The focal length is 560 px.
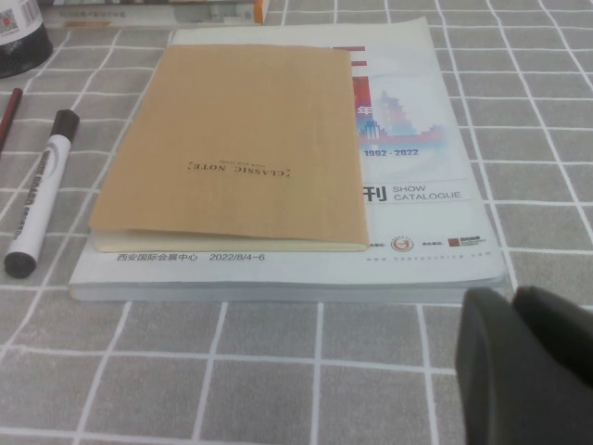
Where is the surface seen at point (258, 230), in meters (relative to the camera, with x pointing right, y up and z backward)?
(-0.016, -0.001, -0.288)

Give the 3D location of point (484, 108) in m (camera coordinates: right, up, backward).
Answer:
(0.142, 0.088, -0.412)

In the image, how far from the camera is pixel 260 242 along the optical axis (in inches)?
11.37

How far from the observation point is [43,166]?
1.148ft

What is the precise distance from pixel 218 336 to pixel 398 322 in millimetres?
87

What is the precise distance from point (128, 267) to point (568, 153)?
0.932 ft

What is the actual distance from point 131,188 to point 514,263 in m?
0.21

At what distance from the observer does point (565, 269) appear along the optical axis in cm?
29.4

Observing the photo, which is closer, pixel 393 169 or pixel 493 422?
pixel 493 422

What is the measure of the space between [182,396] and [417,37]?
36.6cm

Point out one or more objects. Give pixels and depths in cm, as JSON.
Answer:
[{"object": "marker", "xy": [40, 194], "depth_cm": 33.1}, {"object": "tan notebook", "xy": [236, 152], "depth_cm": 33.4}]

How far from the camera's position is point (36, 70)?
471 millimetres

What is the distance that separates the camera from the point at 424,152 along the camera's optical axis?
0.35m

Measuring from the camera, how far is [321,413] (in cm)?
23.7

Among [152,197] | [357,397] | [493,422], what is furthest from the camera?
[152,197]

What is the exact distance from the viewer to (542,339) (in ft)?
0.30

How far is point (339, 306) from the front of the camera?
0.913ft

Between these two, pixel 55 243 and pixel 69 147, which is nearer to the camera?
pixel 55 243
